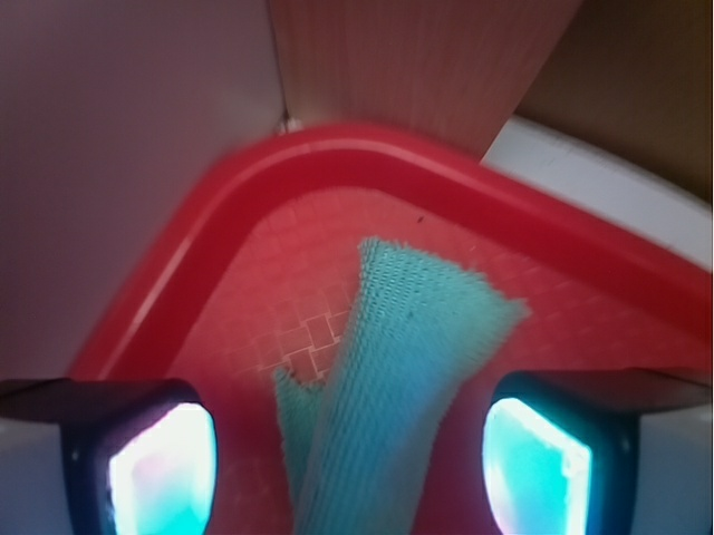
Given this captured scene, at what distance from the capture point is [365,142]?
4.47 inches
